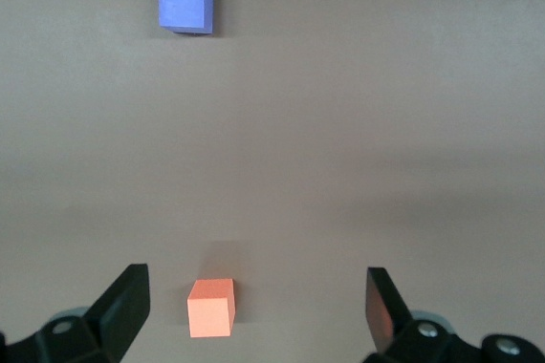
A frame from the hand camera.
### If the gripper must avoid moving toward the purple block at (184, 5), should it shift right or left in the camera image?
right

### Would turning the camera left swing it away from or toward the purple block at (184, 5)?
toward

